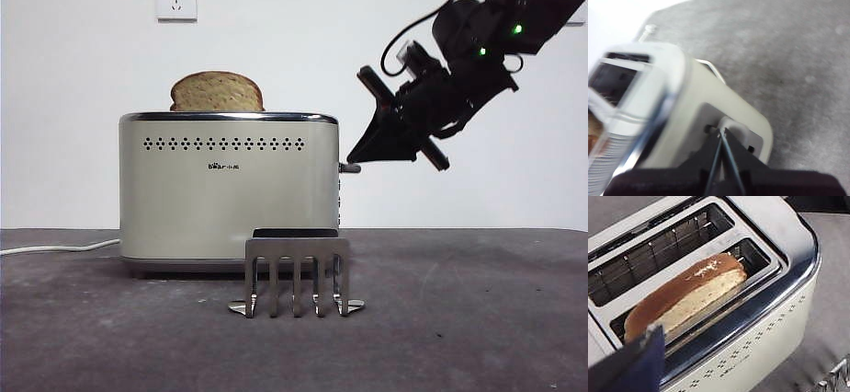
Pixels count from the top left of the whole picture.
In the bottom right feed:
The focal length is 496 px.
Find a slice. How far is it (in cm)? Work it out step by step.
Pixel: (688, 295)
Edge pixels: (627, 340), (737, 261)
Apparent size = √((737 − 627)² + (340 − 261)²) = 135 px
True size ≈ 9.9 cm
Depth = focal length × true size ÷ apparent size = 496 × 9.9 ÷ 135 = 36.4 cm
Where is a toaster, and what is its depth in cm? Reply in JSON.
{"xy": [738, 350], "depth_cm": 42.0}
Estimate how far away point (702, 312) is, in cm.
39.7
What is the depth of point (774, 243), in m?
0.45
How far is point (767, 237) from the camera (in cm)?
45.4
